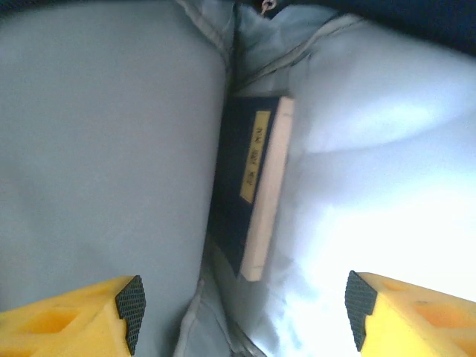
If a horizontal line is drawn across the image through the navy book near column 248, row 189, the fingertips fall below it.
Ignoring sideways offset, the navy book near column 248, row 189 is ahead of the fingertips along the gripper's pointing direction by 7 inches.
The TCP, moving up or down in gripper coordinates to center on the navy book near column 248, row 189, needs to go 2 inches down.
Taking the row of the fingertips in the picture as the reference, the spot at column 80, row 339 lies below it.
